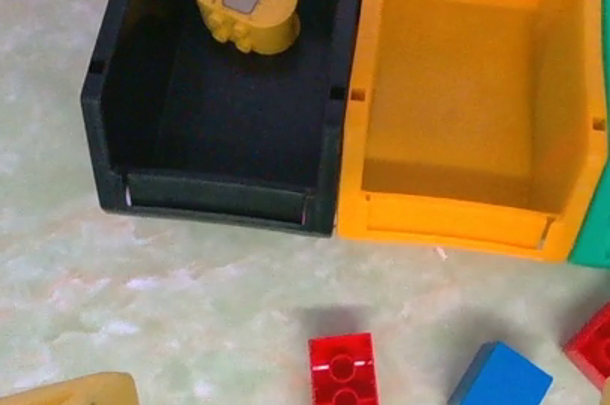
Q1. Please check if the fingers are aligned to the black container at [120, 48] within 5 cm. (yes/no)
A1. No

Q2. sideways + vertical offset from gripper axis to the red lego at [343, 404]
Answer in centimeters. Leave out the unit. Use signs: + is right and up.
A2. -1.2, -16.3

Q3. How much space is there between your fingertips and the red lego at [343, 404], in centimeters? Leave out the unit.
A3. 20.8

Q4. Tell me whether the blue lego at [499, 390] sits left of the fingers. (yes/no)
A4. No

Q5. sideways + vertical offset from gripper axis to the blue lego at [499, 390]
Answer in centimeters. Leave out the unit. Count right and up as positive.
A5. 6.3, -15.3

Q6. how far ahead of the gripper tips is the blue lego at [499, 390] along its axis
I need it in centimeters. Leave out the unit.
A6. 13.0

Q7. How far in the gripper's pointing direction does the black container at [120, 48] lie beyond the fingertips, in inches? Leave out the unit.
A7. 8.1

